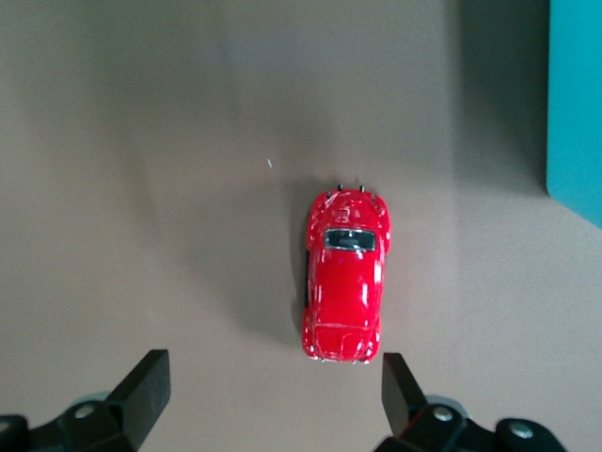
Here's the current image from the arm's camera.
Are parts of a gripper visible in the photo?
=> Yes, two black fingers.
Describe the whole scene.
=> A camera looks down at a glossy red toy car resting on a plain grey-beige surface, with soft shadows around it. Two black gripper fingers reach in from the bottom corners. Part of a smooth turquoise object shows in the upper right.
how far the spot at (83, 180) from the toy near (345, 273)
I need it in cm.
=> About 17 centimetres
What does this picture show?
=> A toy car seen from above on a plain greyish surface, with two black gripper fingers at the bottom and part of a turquoise object at the right edge.
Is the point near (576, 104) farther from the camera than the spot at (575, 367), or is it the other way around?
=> The spot at (575, 367)
